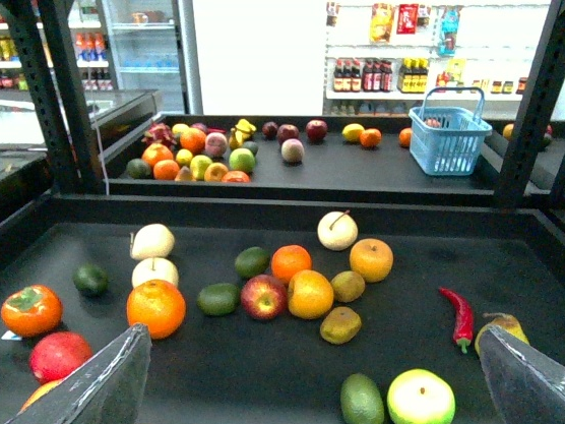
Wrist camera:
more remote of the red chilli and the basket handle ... The basket handle.
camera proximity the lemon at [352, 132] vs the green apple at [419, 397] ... The green apple.
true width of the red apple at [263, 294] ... 7.9 centimeters.
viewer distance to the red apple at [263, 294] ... 69.0 centimeters.
